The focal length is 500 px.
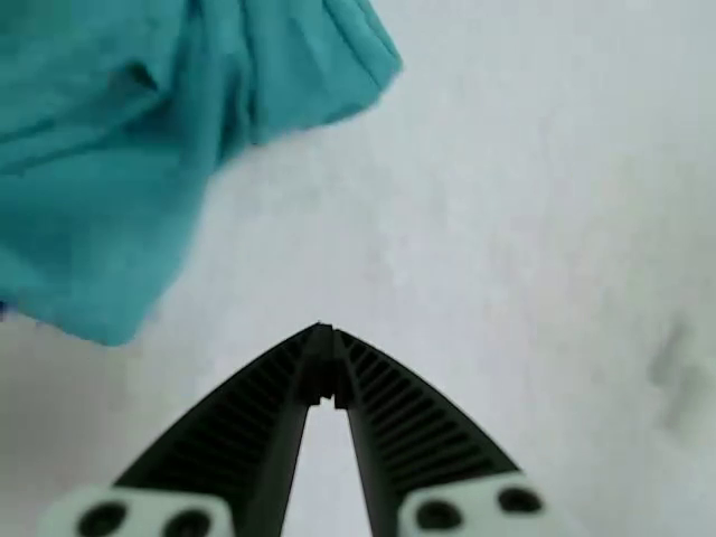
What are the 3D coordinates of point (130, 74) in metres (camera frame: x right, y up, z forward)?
(-0.067, 0.057, 0.149)

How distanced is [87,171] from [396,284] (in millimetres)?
118

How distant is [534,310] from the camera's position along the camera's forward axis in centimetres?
21.3

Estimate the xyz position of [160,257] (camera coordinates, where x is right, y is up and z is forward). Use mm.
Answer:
(-68, 3, 174)

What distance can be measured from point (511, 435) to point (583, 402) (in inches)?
1.35

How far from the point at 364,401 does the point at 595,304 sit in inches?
5.80

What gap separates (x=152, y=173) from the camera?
158 mm

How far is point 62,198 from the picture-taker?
0.156 m

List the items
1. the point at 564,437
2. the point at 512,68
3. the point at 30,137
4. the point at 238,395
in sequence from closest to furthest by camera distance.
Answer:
the point at 238,395, the point at 30,137, the point at 512,68, the point at 564,437

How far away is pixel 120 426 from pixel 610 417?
0.695 feet

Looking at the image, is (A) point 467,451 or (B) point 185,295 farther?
(B) point 185,295

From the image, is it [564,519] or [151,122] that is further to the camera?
[151,122]

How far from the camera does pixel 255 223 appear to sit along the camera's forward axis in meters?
0.201

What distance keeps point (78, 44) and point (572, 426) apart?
0.234 meters

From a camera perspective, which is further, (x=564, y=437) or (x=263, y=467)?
(x=564, y=437)

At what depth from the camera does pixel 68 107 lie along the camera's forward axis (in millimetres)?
150

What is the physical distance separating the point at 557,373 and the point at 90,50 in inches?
8.23

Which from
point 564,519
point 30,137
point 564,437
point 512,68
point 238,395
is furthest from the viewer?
point 564,437

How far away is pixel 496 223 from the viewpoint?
0.205 meters

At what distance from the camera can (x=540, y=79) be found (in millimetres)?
194

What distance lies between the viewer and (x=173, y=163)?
0.517 feet

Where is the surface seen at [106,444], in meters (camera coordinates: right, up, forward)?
(-0.107, -0.076, 0.216)

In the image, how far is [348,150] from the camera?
19.7 centimetres
